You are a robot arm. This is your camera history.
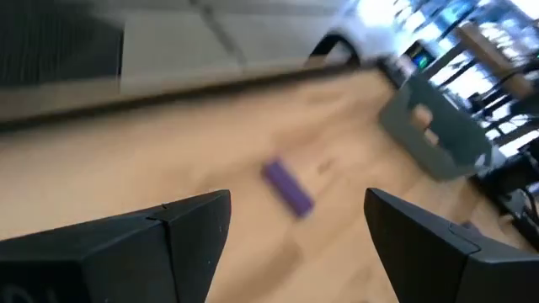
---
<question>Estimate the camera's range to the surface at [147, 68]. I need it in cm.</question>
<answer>141.5 centimeters</answer>
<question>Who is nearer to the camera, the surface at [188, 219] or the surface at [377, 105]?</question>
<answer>the surface at [188, 219]</answer>
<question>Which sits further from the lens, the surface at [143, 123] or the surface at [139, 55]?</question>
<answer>the surface at [139, 55]</answer>
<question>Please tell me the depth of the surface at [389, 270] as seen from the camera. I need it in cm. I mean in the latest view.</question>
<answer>8.9 centimeters</answer>
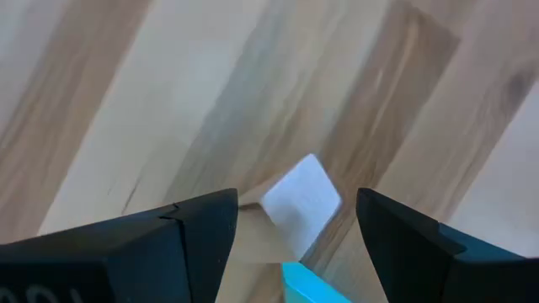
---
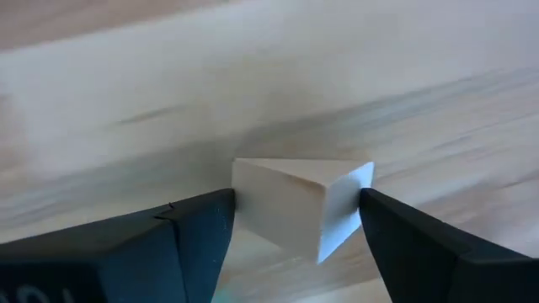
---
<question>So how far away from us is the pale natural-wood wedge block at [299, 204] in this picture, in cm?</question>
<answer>9.4 centimeters</answer>
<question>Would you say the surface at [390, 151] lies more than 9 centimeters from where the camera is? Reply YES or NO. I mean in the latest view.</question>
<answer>YES</answer>
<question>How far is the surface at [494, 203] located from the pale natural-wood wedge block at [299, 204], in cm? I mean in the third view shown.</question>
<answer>11.0 centimeters</answer>
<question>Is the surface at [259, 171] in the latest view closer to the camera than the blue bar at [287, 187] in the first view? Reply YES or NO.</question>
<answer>YES</answer>
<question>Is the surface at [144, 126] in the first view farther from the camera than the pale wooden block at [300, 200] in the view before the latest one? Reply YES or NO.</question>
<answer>YES</answer>
